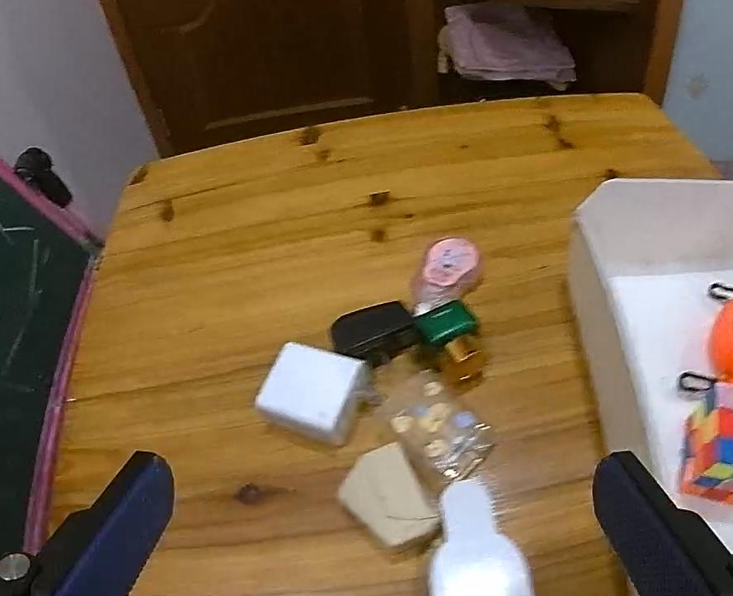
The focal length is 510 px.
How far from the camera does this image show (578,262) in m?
0.32

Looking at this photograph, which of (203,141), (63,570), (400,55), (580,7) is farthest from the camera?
(203,141)

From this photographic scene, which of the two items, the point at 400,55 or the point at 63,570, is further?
the point at 400,55

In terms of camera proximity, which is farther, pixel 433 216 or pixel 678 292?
pixel 433 216

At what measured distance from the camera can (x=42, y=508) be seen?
0.45 m

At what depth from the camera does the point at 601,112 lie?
0.53 metres

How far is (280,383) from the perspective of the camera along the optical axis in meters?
0.32

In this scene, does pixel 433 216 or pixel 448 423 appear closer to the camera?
pixel 448 423

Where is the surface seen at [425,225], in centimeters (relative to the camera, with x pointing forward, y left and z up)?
(43.6, -5.1, 6.3)

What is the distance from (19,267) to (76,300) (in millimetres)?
100

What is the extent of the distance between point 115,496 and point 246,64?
4.871 feet

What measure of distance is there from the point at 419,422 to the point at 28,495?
45.5 cm

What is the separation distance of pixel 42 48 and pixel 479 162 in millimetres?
1040

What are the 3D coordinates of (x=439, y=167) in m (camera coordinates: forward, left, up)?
(0.487, -0.072, 0.128)

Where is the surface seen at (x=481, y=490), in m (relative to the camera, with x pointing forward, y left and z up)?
(0.270, -0.065, -0.110)

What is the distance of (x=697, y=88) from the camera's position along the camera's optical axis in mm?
770

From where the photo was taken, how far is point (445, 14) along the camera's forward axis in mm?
1241

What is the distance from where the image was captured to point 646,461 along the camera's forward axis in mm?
207

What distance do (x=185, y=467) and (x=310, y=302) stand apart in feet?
0.52

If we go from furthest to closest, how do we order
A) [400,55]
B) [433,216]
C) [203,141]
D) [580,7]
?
[203,141] > [400,55] > [580,7] > [433,216]

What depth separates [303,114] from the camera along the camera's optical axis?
1.49m

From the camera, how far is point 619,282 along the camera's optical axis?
366 mm

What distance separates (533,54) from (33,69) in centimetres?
112.2
